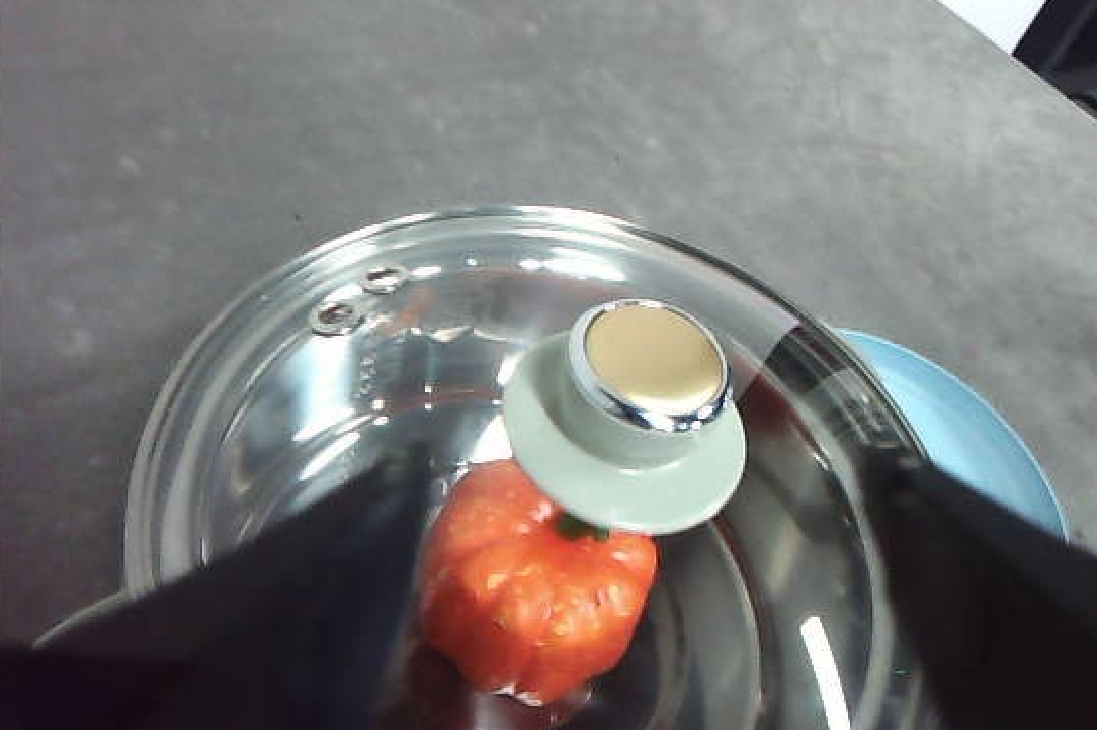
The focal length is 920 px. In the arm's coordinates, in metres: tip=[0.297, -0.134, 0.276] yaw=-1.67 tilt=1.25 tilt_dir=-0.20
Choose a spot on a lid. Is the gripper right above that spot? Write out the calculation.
Lid: at (385, 340)
Spot straight below the gripper: below the image
Error right in the image ≈ -0.057 m
Error up in the image ≈ 0.154 m
Image right, in the arm's axes = (cos(yaw), sin(yaw)) = (cos(-1.67), sin(-1.67)) = (-0.099, -0.995)
Image up, in the arm's axes = (-sin(yaw), cos(yaw)) = (0.995, -0.099)
Move = error right × image right + error up × image up = -0.057 × (-0.099, -0.995) + 0.154 × (0.995, -0.099) = (0.159, 0.041) m
Target = tip + move = (0.297, -0.134) + (0.159, 0.041) = (0.456, -0.093) m
Length of the move = √(0.159² + 0.041²) = 0.164 m
Lined up (within 0.02 m)? 0.164 ≥ 0.02, so no
